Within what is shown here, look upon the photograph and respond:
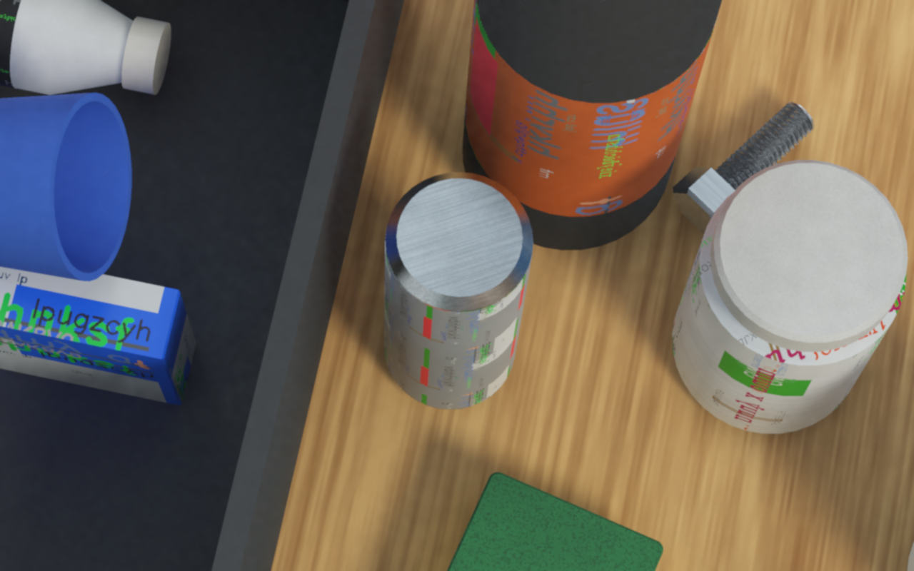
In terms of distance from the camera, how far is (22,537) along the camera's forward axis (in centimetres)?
100.5

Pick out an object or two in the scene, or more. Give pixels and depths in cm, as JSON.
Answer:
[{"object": "can", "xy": [455, 288], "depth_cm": 90.5}, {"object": "jar", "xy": [789, 295], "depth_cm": 92.4}]

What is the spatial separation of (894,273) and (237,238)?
27.7cm

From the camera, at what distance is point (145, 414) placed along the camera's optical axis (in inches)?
40.25

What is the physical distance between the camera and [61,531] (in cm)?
100.6

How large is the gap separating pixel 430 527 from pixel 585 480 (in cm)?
6.5

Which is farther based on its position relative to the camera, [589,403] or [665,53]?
[589,403]

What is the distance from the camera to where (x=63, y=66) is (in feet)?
3.38

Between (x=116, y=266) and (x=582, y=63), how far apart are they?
25.6 centimetres

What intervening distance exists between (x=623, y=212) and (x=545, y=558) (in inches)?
5.77

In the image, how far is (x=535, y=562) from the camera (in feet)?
3.19

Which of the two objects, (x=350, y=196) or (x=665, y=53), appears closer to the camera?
(x=665, y=53)

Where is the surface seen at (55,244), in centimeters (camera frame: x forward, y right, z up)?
(90.4, -14.2, 1.5)

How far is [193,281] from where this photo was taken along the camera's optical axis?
1.04 m

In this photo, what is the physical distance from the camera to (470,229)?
91.2cm

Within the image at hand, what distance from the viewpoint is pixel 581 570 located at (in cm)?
97.2

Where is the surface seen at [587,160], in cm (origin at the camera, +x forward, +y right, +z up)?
(95.9, 4.9, 4.7)
